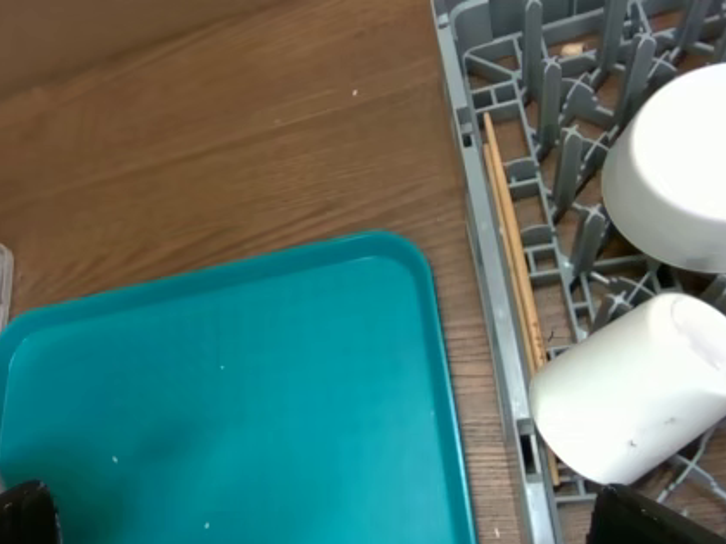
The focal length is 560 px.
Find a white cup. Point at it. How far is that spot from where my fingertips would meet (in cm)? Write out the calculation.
Where the fingertips would meet: at (320, 514), depth ≈ 9.5 cm
White cup: at (643, 385), depth ≈ 25.0 cm
Forward = object depth − fingertip depth = 25.0 − 9.5 = 15.5 cm
Right of the fingertips ≈ 14.4 cm
Down from the fingertips ≈ 0.0 cm
Total distance = √(forward² + right² + down²) = √(15.5² + 14.4² + 0.0²) = 21.2 cm
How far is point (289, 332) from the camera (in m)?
0.437
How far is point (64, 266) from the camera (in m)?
0.544
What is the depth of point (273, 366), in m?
0.430
